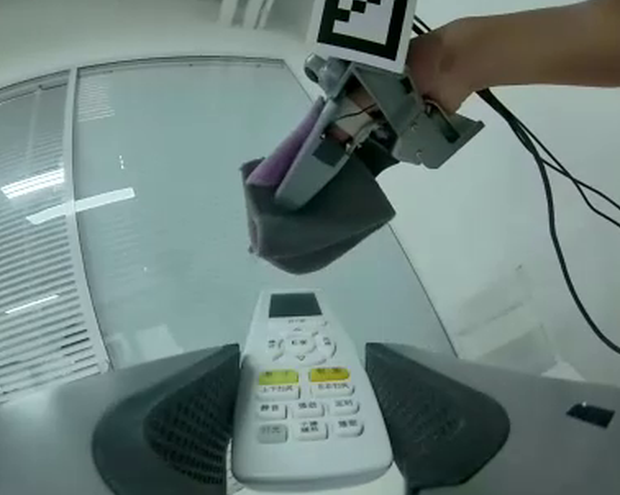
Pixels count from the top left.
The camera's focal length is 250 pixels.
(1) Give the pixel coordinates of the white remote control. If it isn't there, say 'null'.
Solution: (299, 374)
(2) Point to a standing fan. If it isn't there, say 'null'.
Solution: null
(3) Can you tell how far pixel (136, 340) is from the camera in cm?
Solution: The camera sees pixel (136, 340) at a depth of 54.3cm.
